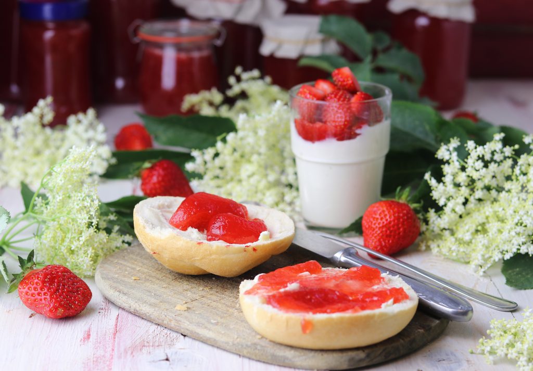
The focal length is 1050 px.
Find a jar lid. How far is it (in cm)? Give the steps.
Location: (177, 31)
Endpoints: (137, 33), (219, 31)
Apparent span = √((219 − 137)² + (33 − 31)²) = 82 px
Physical span ≈ 7.0 cm
Depth = focal length × physical span / apparent span = 1050 × 7.0 / 82 = 89.6 cm
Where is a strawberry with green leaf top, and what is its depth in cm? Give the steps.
Location: (50, 289)
Endpoints: (14, 275), (87, 304)
Apparent span = √((87 − 14)² + (304 − 275)²) = 79 px
Physical span ≈ 4.4 cm
Depth = focal length × physical span / apparent span = 1050 × 4.4 / 79 = 58.5 cm
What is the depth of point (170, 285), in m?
0.619
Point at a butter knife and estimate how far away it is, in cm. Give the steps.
Location: (422, 289)
Endpoints: (295, 233), (471, 316)
Apparent span = √((471 − 295)² + (316 − 233)²) = 195 px
Physical span ≈ 11.0 cm
Depth = focal length × physical span / apparent span = 1050 × 11.0 / 195 = 59.2 cm
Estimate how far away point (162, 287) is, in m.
0.617
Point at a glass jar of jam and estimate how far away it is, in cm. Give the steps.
Location: (175, 62)
Endpoints: (151, 113), (195, 21)
Apparent span = √((195 − 151)² + (113 − 21)²) = 102 px
Physical span ≈ 8.9 cm
Depth = focal length × physical span / apparent span = 1050 × 8.9 / 102 = 91.6 cm
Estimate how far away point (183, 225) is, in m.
0.621
